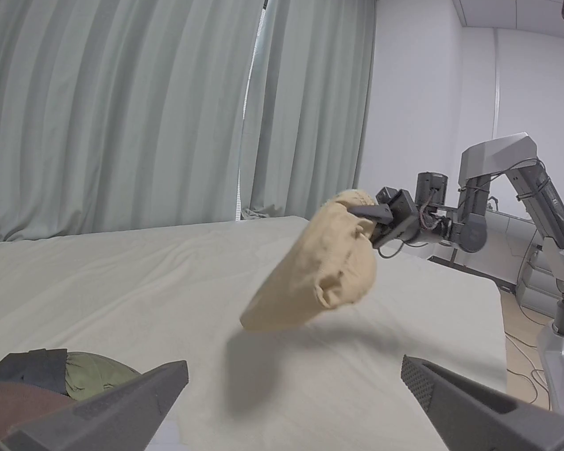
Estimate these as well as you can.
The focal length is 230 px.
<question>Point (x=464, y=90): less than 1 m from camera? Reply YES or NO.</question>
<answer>NO</answer>
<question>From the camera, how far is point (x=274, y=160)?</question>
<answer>1.58 m</answer>
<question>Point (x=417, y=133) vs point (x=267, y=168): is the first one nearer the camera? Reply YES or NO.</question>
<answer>NO</answer>
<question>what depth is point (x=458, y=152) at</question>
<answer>2.04 m</answer>
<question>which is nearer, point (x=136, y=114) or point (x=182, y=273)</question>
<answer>point (x=182, y=273)</answer>
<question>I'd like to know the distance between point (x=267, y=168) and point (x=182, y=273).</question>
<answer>1.06 m</answer>
